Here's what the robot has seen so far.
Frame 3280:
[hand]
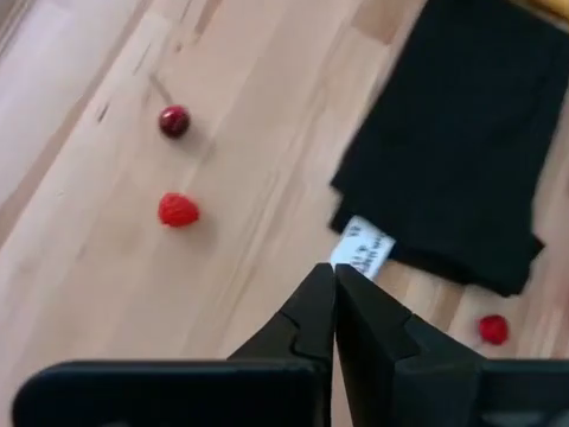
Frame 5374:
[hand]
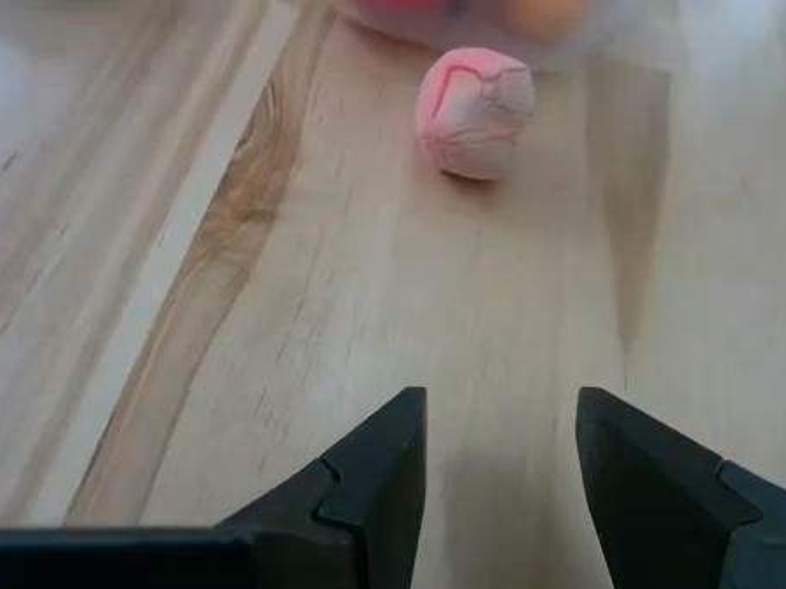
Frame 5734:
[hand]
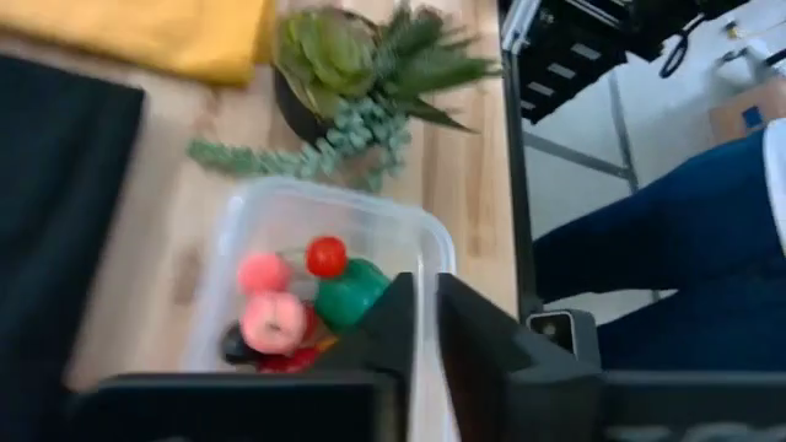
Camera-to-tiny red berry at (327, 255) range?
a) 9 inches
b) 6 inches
a)
